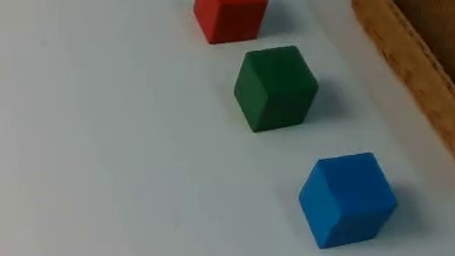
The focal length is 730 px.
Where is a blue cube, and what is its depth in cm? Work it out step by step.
Position in the image: (347, 198)
Edges: (303, 207), (391, 190)
Size in the image = sqrt((391 - 303)**2 + (207 - 190)**2) = 90 px
Real size ~ 7.1 cm
Distance from the camera = focal length * real size / size in the image = 730 * 7.1 / 90 = 57.6 cm
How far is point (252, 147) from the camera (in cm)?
62.3
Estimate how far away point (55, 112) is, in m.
0.60
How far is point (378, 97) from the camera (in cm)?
69.5
